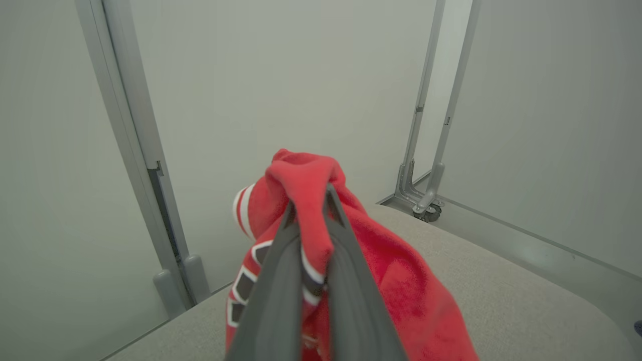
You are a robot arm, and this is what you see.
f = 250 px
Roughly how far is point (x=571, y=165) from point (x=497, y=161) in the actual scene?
7.2 inches.
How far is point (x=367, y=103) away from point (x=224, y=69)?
19.0 inches.
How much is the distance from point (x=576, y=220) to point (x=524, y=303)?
20.0 inches.
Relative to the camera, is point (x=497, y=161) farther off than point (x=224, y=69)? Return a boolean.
True
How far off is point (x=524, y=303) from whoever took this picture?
14.8 inches.
